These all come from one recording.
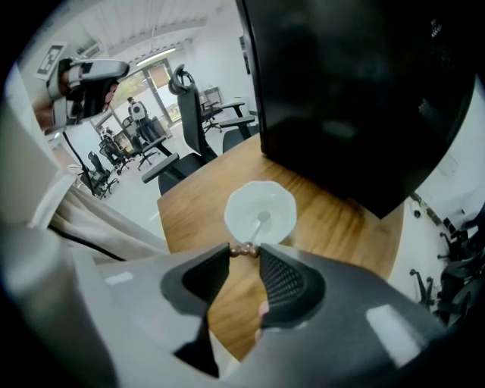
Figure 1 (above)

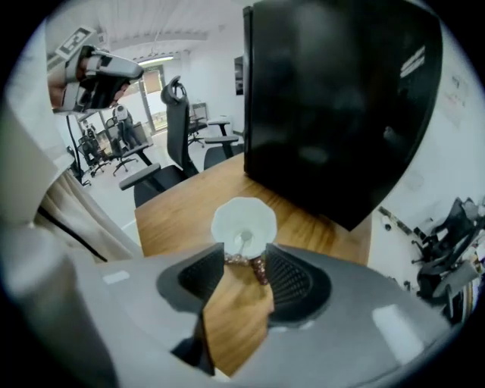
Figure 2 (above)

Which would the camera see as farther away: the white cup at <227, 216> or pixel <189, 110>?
Pixel <189, 110> is the farther one.

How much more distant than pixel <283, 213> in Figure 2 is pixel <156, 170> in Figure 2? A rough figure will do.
I'd say 19 centimeters.

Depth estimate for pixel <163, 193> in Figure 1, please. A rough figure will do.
About 83 centimeters from the camera.

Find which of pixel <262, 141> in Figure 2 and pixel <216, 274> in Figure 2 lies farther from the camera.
That would be pixel <262, 141> in Figure 2.

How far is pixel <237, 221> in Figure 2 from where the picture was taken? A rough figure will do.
It's roughly 22 centimeters from the lens.

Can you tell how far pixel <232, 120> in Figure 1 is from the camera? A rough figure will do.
Its depth is about 68 centimeters.

